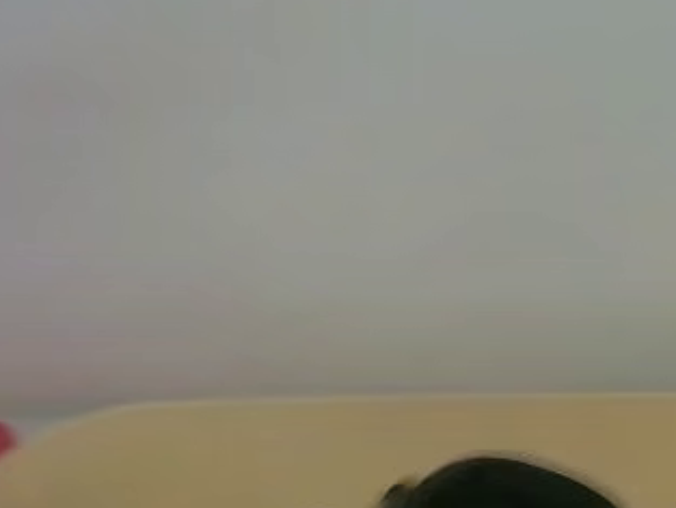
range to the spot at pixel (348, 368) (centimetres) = 43
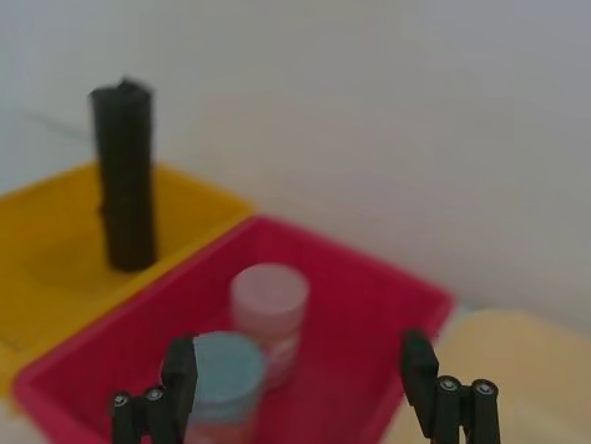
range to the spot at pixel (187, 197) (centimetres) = 47
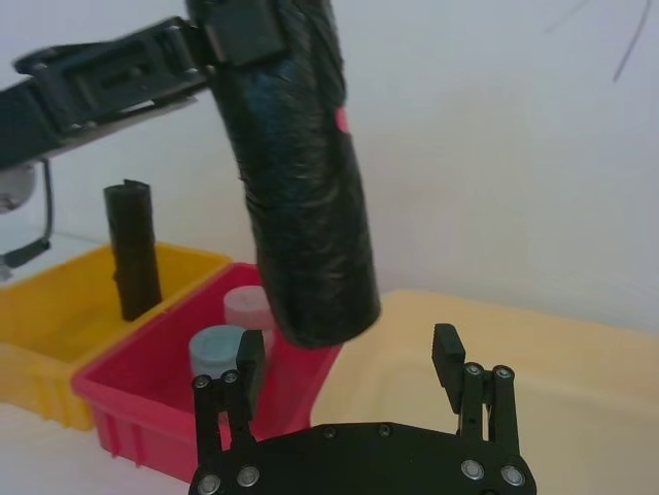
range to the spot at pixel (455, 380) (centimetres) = 15
